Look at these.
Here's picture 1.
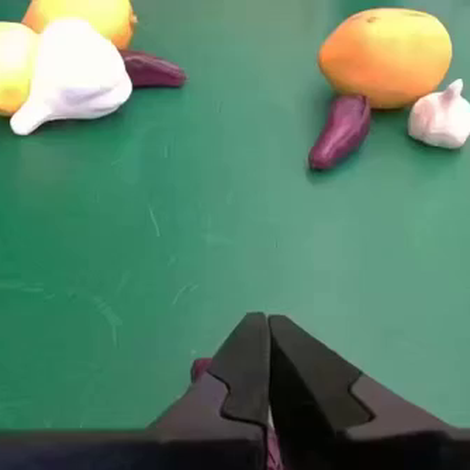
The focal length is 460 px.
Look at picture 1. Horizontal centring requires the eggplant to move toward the left.
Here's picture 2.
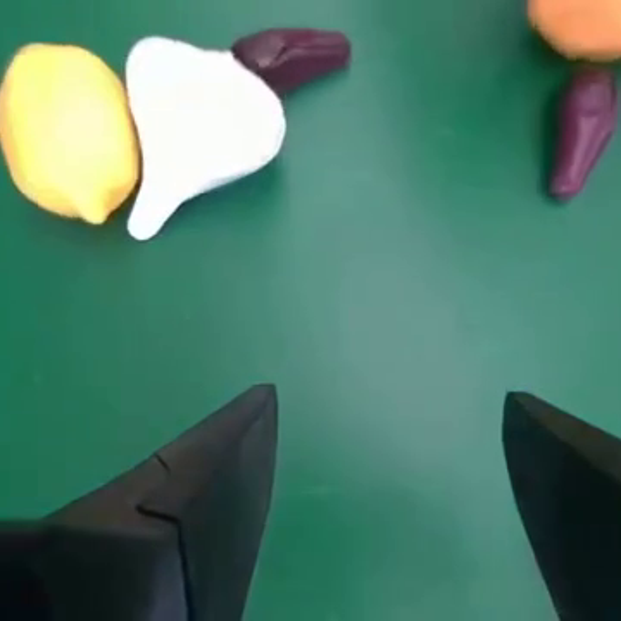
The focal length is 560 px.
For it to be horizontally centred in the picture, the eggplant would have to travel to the left.
